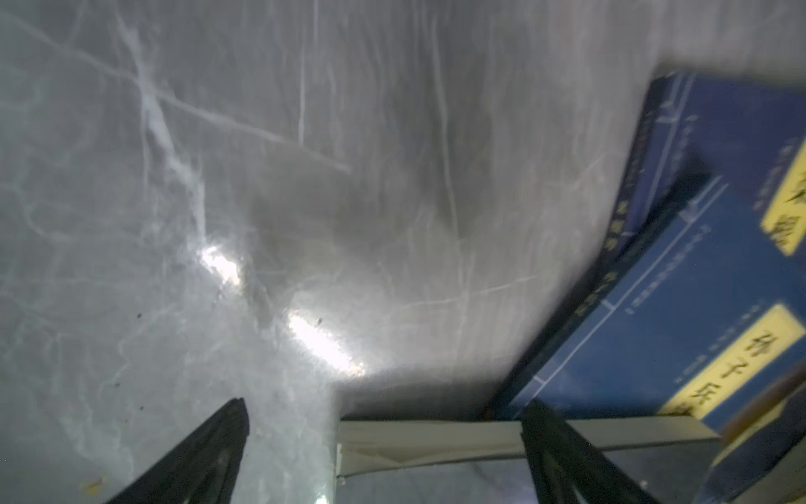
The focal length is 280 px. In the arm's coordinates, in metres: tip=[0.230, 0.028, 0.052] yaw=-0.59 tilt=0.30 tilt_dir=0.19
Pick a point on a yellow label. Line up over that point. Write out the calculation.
Yellow label: at (720, 387)
Where the gripper would land: (363, 339)
Gap right in the picture ~ 0.195 m
Gap up in the picture ~ -0.033 m
Picture right, in the arm's axes = (cos(yaw), sin(yaw)) = (cos(-0.59), sin(-0.59)) = (0.831, -0.556)
Picture up, in the arm's axes = (-sin(yaw), cos(yaw)) = (0.556, 0.831)
Move = gap right * picture right + gap up * picture up = 0.195 * (0.831, -0.556) + (-0.033) * (0.556, 0.831) = (0.144, -0.136) m
Goal = tip + move = (0.230, 0.028) + (0.144, -0.136) = (0.374, -0.108) m
Distance to move = sqrt(0.144**2 + (-0.136)**2) = 0.198 m
Already lined up (within 0.02 m)? 0.198 >= 0.02, so no
